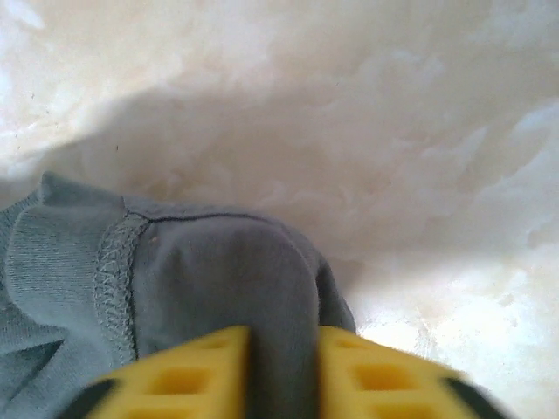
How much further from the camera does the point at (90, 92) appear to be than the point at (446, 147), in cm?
approximately 2.0 cm
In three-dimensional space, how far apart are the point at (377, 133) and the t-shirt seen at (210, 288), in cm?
approximately 7.4 cm
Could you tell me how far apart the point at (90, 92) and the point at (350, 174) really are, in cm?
approximately 10.5 cm
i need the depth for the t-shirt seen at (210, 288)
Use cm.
approximately 9.9 cm
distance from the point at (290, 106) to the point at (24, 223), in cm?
approximately 10.5 cm
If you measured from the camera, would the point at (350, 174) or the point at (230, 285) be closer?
the point at (230, 285)
